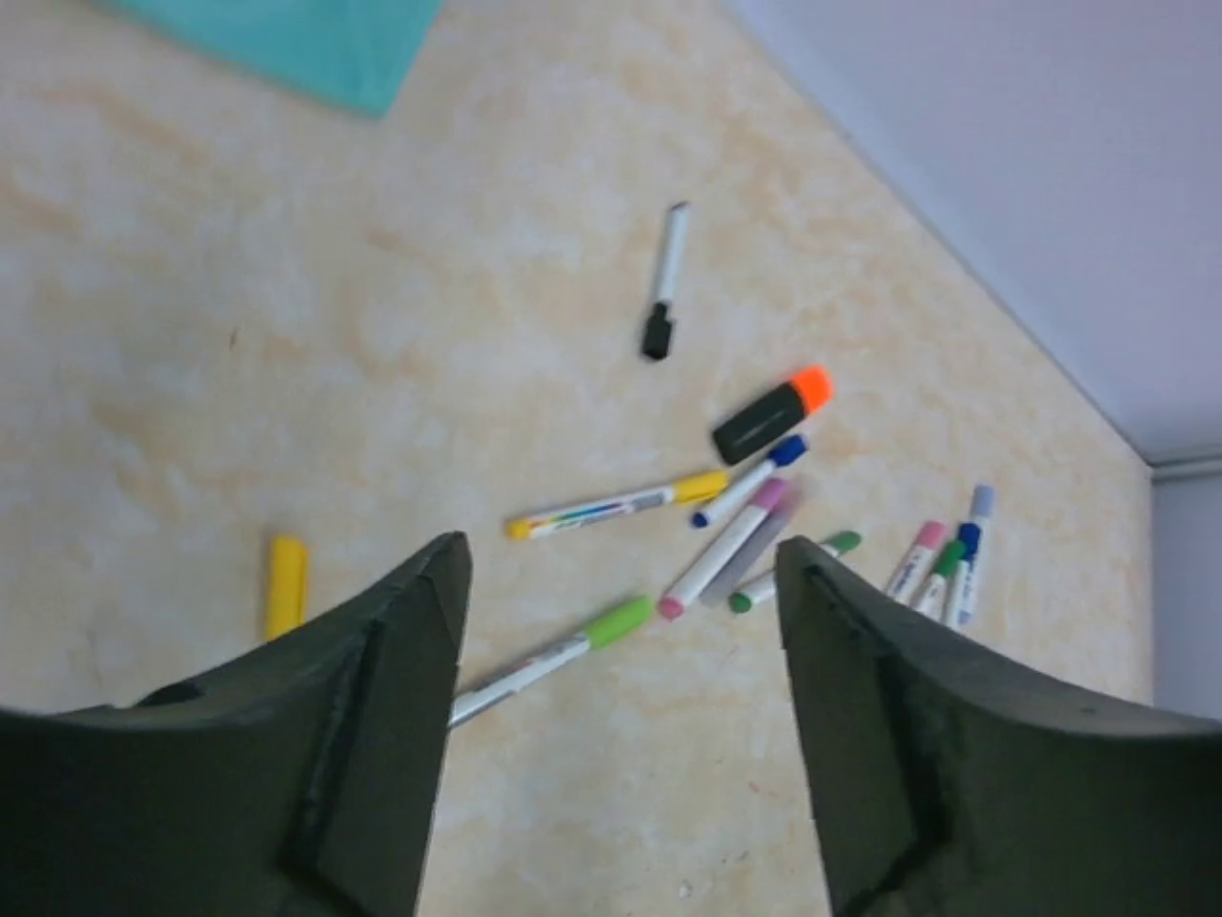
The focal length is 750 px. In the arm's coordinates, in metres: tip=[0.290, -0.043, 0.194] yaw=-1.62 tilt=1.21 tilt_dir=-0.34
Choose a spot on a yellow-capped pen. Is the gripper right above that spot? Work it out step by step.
Yellow-capped pen: at (611, 507)
Where the gripper would land: (343, 598)
Gap right in the image ≈ 0.127 m
Gap up in the image ≈ 0.049 m
Image right, in the arm's axes = (cos(yaw), sin(yaw)) = (cos(-1.62), sin(-1.62)) = (-0.049, -0.999)
Image up, in the arm's axes = (-sin(yaw), cos(yaw)) = (0.999, -0.049)
Move = gap right * image right + gap up * image up = 0.127 * (-0.049, -0.999) + 0.049 * (0.999, -0.049) = (0.043, -0.129) m
Target = tip + move = (0.290, -0.043) + (0.043, -0.129) = (0.333, -0.172) m
Length of the move = sqrt(0.043^2 + (-0.129)^2) = 0.136 m
Lined up (within 0.02 m)? 0.136 >= 0.02, so no
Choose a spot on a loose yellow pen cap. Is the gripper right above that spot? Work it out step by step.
Loose yellow pen cap: at (285, 583)
Where the gripper would land: (343, 598)
Gap right in the image ≈ -0.025 m
Gap up in the image ≈ 0.004 m
Image right, in the arm's axes = (cos(yaw), sin(yaw)) = (cos(-1.62), sin(-1.62)) = (-0.049, -0.999)
Image up, in the arm's axes = (-sin(yaw), cos(yaw)) = (0.999, -0.049)
Move = gap right * image right + gap up * image up = -0.025 * (-0.049, -0.999) + 0.004 * (0.999, -0.049) = (0.005, 0.025) m
Target = tip + move = (0.290, -0.043) + (0.005, 0.025) = (0.295, -0.018) m
Length of the move = sqrt(0.005^2 + 0.025^2) = 0.025 m
Lined up (within 0.02 m)? 0.025 >= 0.02, so no
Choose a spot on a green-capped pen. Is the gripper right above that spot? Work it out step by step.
Green-capped pen: at (554, 654)
Where the gripper would land: (343, 598)
Gap right in the image ≈ 0.095 m
Gap up in the image ≈ -0.023 m
Image right, in the arm's axes = (cos(yaw), sin(yaw)) = (cos(-1.62), sin(-1.62)) = (-0.049, -0.999)
Image up, in the arm's axes = (-sin(yaw), cos(yaw)) = (0.999, -0.049)
Move = gap right * image right + gap up * image up = 0.095 * (-0.049, -0.999) + (-0.023) * (0.999, -0.049) = (-0.028, -0.094) m
Target = tip + move = (0.290, -0.043) + (-0.028, -0.094) = (0.262, -0.137) m
Length of the move = sqrt((-0.028)^2 + (-0.094)^2) = 0.098 m
Lined up (within 0.02 m)? 0.098 >= 0.02, so no
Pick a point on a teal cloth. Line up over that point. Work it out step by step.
Teal cloth: at (306, 39)
Where the gripper would land: (343, 598)
Gap right in the image ≈ -0.042 m
Gap up in the image ≈ 0.236 m
Image right, in the arm's axes = (cos(yaw), sin(yaw)) = (cos(-1.62), sin(-1.62)) = (-0.049, -0.999)
Image up, in the arm's axes = (-sin(yaw), cos(yaw)) = (0.999, -0.049)
Move = gap right * image right + gap up * image up = -0.042 * (-0.049, -0.999) + 0.236 * (0.999, -0.049) = (0.238, 0.030) m
Target = tip + move = (0.290, -0.043) + (0.238, 0.030) = (0.528, -0.013) m
Length of the move = sqrt(0.238^2 + 0.030^2) = 0.240 m
Lined up before moving (within 0.02 m)? 0.240 >= 0.02, so no
